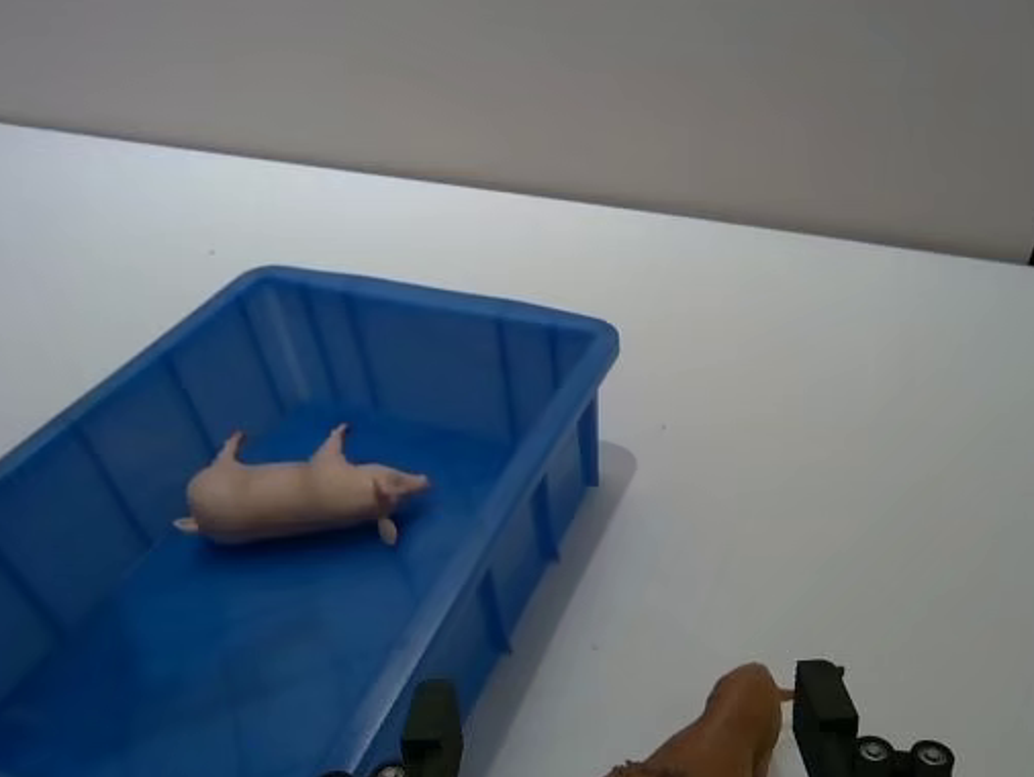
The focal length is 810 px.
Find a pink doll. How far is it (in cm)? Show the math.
Pixel: (291, 493)
Opposite edges: (189, 482), (428, 485)
Apparent size = sqrt((428 - 189)^2 + (485 - 482)^2) = 239 px
Actual size ≈ 9.3 cm
Distance from the camera = focal length * actual size / apparent size = 810 * 9.3 / 239 = 31.5 cm
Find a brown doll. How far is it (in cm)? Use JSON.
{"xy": [699, 773], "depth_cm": 20.4}
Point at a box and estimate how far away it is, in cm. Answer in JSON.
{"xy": [446, 307], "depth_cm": 33.8}
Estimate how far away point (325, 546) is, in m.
0.33
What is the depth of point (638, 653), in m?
0.30
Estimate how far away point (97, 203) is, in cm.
58.8
